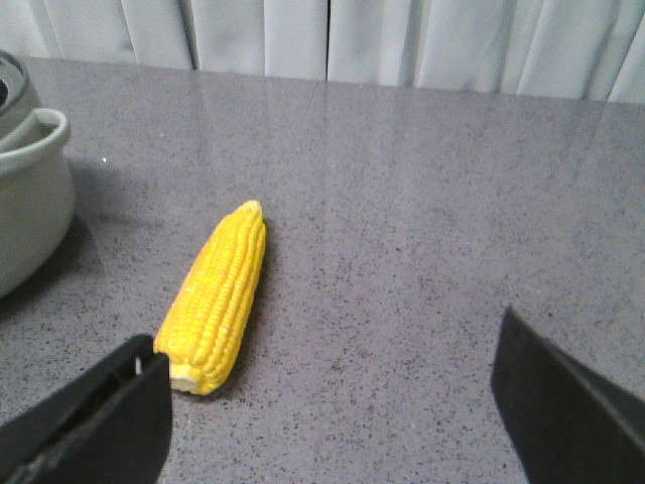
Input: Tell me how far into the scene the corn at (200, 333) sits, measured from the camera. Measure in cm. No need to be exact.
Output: 30 centimetres
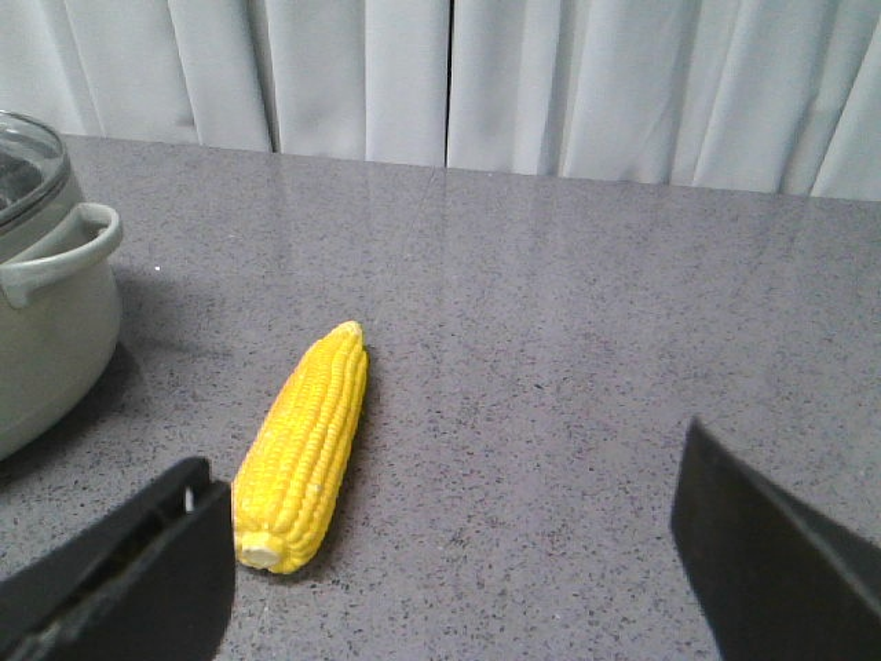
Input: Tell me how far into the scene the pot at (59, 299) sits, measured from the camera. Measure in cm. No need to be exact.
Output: 36 centimetres
